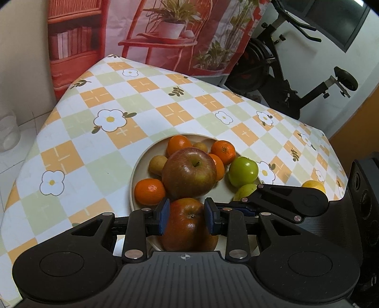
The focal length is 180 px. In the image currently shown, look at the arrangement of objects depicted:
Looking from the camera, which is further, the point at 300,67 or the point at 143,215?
the point at 300,67

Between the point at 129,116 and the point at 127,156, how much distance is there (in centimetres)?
8.8

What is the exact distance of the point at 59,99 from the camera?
1.803ft

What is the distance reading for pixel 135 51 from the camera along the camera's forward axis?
646mm

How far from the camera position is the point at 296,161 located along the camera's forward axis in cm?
38.5

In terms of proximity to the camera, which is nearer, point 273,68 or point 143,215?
point 143,215

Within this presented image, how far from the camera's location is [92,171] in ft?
0.702

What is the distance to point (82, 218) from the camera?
0.177 m

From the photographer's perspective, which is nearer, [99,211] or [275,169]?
[99,211]

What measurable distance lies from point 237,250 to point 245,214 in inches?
4.63

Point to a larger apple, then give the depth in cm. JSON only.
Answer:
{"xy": [189, 172], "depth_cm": 18.5}

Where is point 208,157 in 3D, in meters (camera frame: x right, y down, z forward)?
(0.026, -0.004, 0.205)

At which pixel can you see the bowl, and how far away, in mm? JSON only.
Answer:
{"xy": [138, 165], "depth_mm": 214}

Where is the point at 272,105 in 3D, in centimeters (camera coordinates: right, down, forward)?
(70.0, -44.3, 126.8)

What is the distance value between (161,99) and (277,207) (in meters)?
0.294

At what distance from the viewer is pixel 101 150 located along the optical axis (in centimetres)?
23.7

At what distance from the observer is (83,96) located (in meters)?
0.285

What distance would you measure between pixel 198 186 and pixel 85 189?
0.142 metres

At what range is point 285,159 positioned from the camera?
0.372 meters
